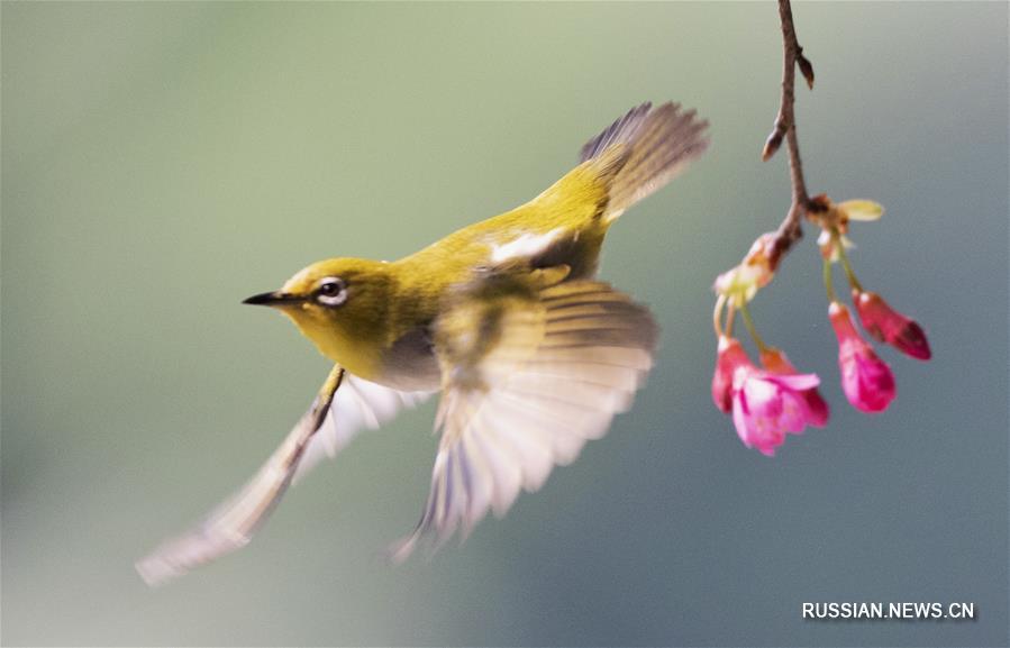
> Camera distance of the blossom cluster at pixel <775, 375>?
It's roughly 364 millimetres from the lens.
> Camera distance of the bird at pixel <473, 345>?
It's roughly 364 millimetres from the lens.
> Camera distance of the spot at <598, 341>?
It's roughly 346 millimetres from the lens.
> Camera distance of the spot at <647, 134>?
It's roughly 405 millimetres from the lens.
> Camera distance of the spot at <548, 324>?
It's roughly 354 millimetres from the lens.
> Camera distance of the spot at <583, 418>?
It's roughly 339 millimetres from the lens.
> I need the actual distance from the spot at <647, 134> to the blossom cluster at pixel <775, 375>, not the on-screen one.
72 millimetres or so.
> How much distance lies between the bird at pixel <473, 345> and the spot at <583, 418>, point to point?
Estimated: 36 millimetres.
